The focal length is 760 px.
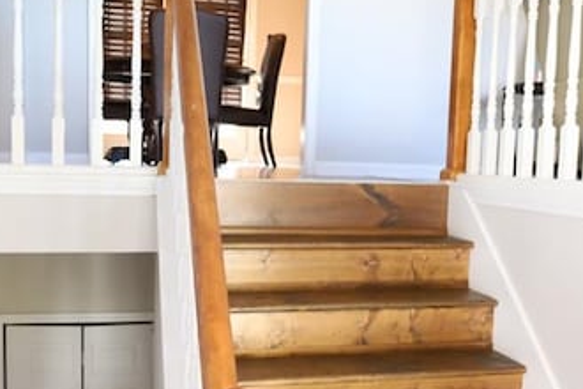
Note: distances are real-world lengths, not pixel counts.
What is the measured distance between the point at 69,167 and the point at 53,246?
0.29 m

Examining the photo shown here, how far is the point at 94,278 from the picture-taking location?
177 inches

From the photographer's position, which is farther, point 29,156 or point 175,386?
point 29,156

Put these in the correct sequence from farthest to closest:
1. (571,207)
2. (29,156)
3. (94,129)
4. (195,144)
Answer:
(29,156) → (94,129) → (571,207) → (195,144)

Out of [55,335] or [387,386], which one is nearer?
[387,386]

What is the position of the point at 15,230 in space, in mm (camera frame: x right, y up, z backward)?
(-983, -132, -2763)

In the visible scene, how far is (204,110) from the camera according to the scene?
1.94 m

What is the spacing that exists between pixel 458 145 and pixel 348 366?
1.07m

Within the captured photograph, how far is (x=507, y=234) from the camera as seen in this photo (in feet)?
8.51

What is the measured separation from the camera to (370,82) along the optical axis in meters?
4.61

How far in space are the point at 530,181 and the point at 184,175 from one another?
3.80 feet

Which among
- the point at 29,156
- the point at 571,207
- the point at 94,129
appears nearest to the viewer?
the point at 571,207

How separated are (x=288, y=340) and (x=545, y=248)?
87 cm

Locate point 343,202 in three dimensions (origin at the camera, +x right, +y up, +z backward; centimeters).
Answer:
(21, -3, -302)

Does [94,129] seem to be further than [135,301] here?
No

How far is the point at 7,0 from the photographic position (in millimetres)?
3985

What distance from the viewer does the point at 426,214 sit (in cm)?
306

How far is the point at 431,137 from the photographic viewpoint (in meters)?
4.69

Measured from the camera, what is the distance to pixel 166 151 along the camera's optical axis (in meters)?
2.64

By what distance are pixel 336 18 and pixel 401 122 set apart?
2.40 feet

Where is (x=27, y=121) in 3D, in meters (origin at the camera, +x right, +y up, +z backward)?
(-1.38, 0.38, -4.10)

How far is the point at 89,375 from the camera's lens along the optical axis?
4.55m

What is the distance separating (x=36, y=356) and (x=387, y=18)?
2870mm
